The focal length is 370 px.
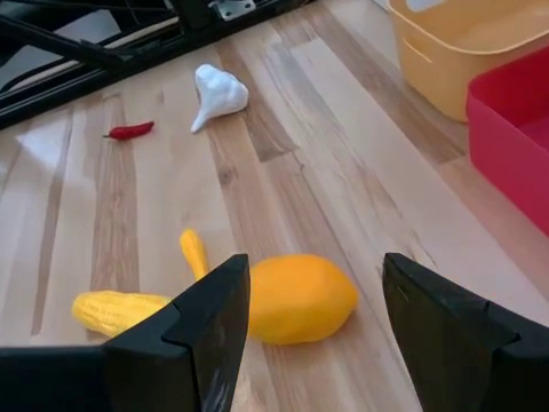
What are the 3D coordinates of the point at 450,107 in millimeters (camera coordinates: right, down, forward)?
(150, -85, 314)

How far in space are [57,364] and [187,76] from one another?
52.6 centimetres

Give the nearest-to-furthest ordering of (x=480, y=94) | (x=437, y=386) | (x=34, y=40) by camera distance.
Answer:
(x=437, y=386) < (x=480, y=94) < (x=34, y=40)

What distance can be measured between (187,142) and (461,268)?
303mm

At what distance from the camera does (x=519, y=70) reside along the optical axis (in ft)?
0.860

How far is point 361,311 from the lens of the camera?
0.246 metres

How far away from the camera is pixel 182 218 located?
345 mm

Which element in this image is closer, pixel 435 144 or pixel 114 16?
pixel 435 144

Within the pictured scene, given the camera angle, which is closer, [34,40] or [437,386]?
[437,386]

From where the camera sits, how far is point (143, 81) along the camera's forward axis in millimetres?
539

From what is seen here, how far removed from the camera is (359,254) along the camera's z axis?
0.272 meters

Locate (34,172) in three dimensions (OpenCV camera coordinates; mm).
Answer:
(-298, -42, 464)

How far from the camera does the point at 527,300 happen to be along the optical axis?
8.73 inches

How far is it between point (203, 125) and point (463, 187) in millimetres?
281

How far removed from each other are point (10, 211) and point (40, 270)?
12.1 centimetres

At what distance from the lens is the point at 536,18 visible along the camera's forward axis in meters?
0.377

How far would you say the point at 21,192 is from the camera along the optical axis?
443 mm

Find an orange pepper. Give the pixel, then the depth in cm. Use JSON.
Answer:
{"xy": [294, 300], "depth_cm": 21.2}
